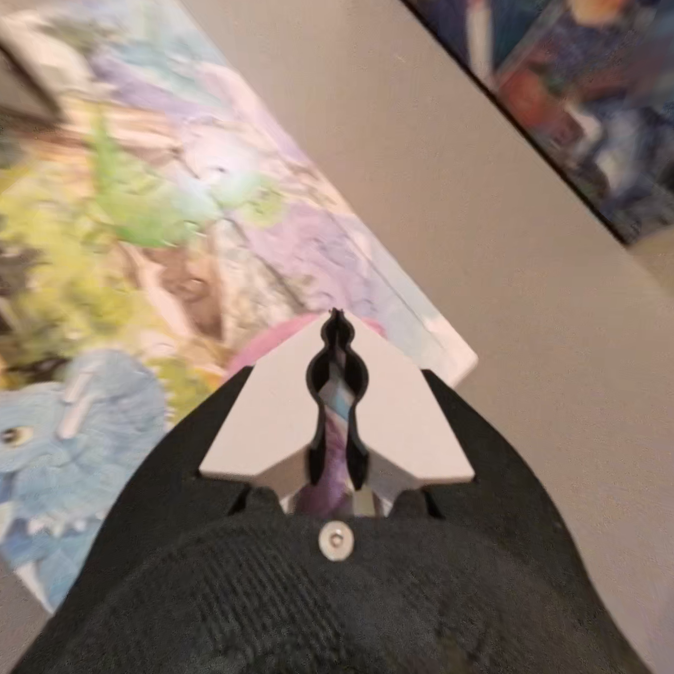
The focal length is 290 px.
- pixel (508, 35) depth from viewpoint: 187 mm
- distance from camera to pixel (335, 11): 197 mm
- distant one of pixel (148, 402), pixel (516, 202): pixel (516, 202)
